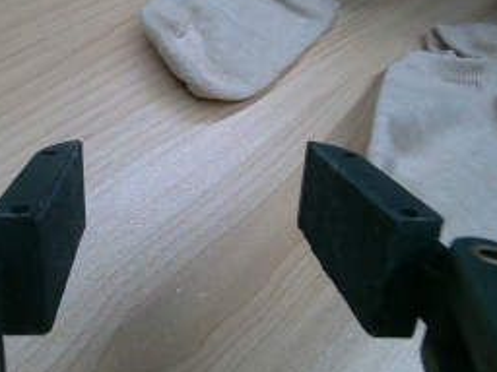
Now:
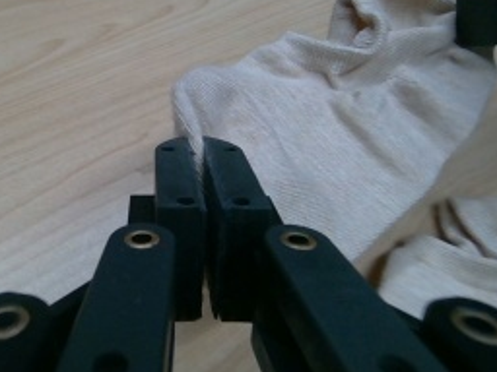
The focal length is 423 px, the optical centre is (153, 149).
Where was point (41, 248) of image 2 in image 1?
[102, 81]
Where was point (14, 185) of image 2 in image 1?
[66, 38]
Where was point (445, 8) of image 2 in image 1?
moved
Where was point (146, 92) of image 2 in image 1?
out of view
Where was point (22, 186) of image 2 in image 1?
[74, 39]
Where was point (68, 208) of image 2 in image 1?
[118, 52]
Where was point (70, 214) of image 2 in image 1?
[120, 56]
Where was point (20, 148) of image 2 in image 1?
[64, 12]
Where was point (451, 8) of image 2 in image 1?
moved
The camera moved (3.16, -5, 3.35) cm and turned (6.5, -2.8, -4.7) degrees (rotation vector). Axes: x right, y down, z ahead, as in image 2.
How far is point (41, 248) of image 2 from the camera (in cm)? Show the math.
In image 1: (102, 81)
Lens distortion: small
Corrected for the turn = (102, 81) rotated by (-6.5, 2.8, 4.7) degrees = (127, 127)
Disparity in y = 127 - 248 = -121 px
Pixels from centre = 127 - 149 = -22 px
Depth = (focal length * move down - pixels from centre * move ahead) / disparity = (423 * (-5) - (-22) * 3.35) / (-121) = (-2115 - (-73.7)) / (-121) = -2041.3 / (-121) = 16.9 cm
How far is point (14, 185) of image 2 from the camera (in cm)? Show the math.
In image 1: (66, 38)
Lens distortion: small
Corrected for the turn = (66, 38) rotated by (-6.5, 2.8, 4.7) degrees = (96, 83)
Disparity in y = 83 - 185 = -102 px
Pixels from centre = 83 - 149 = -66 px
Depth = (focal length * move down - pixels from centre * move ahead) / disparity = (423 * (-5) - (-66) * 3.35) / (-102) = (-2115 - (-221.1)) / (-102) = -1893.9 / (-102) = 18.6 cm
